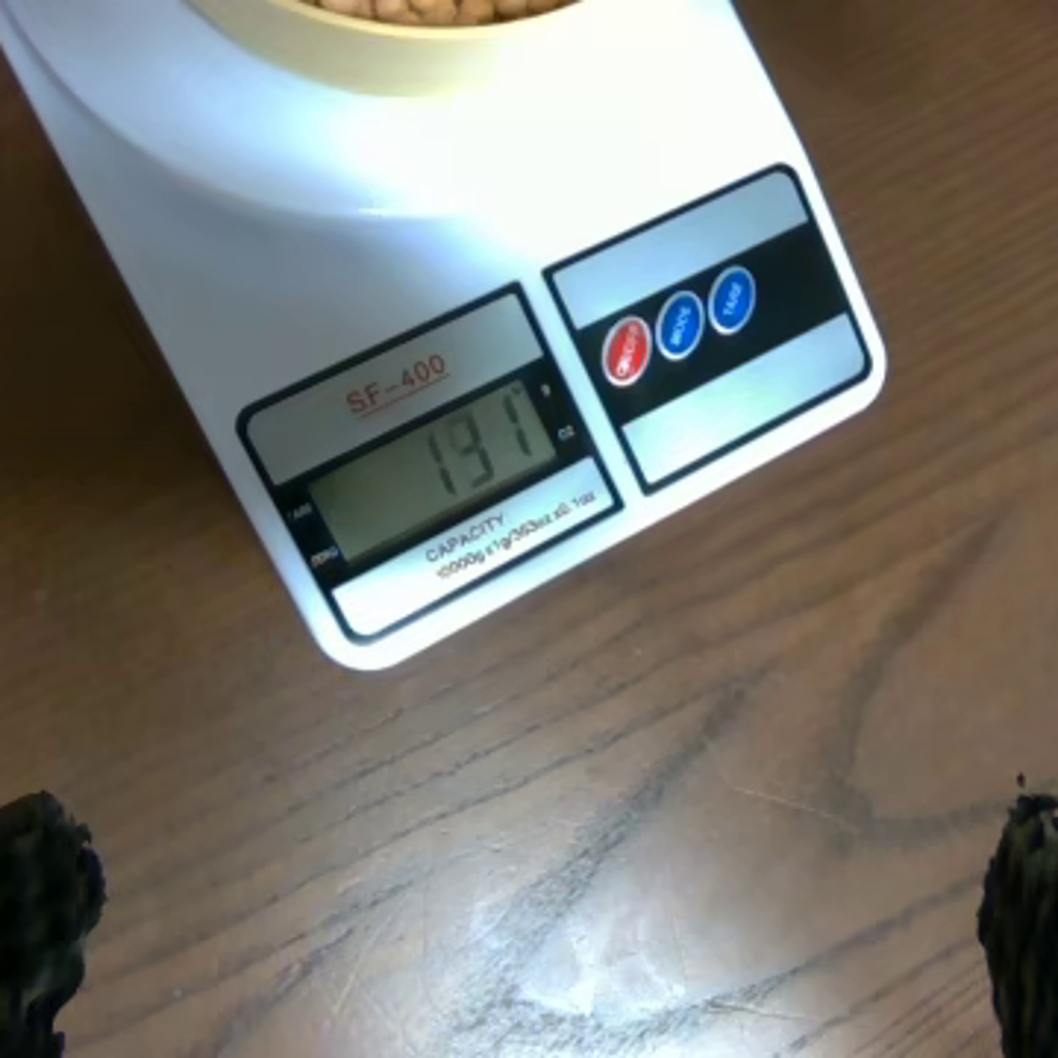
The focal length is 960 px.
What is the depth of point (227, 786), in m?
0.21
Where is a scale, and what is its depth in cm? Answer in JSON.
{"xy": [498, 289], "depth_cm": 20.7}
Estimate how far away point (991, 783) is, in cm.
25.1
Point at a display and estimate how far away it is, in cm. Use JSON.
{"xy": [418, 480], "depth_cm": 20.4}
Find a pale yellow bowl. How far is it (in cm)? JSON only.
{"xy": [365, 57], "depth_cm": 15.3}
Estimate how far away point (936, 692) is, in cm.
24.9
